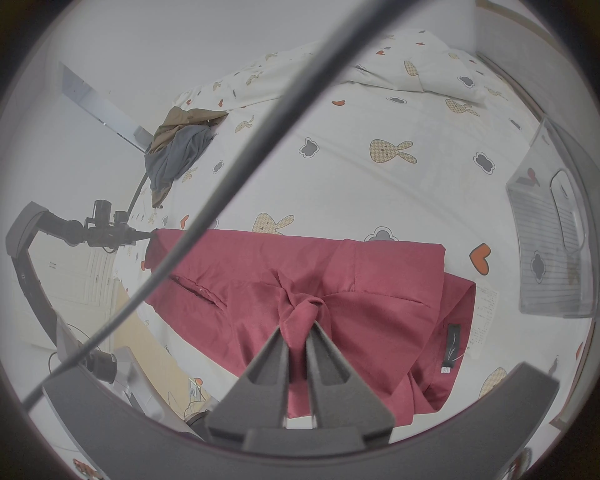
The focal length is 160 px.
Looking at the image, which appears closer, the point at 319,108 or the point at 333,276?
the point at 333,276

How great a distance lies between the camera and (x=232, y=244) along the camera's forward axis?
25.6 centimetres

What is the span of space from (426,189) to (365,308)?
19.6cm

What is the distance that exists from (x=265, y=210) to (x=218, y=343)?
0.251m

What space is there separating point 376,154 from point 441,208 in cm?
13.8

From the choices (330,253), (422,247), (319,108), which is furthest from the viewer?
(319,108)

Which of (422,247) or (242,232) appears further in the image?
(242,232)

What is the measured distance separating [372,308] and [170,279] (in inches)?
15.46

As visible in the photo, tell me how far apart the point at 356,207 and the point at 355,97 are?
12.48 inches

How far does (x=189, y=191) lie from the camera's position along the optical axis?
1.460ft

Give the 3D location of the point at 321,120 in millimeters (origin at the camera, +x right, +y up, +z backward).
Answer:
(52, 274, -320)

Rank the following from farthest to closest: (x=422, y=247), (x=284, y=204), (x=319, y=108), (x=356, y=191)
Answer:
1. (x=319, y=108)
2. (x=284, y=204)
3. (x=356, y=191)
4. (x=422, y=247)

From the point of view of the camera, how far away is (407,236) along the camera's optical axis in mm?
192

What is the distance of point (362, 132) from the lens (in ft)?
0.882

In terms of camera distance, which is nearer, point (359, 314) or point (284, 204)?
point (359, 314)

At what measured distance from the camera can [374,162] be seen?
0.242m

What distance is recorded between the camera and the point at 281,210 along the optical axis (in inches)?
11.05

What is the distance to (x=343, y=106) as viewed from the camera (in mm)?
311

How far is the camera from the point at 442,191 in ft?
0.612

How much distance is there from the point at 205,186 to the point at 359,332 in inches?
19.18

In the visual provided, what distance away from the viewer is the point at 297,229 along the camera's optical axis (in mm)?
257

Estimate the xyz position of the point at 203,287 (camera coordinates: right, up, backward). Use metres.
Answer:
(-0.171, -0.084, -0.257)

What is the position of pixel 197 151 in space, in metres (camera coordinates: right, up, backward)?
(-0.376, 0.325, -0.489)
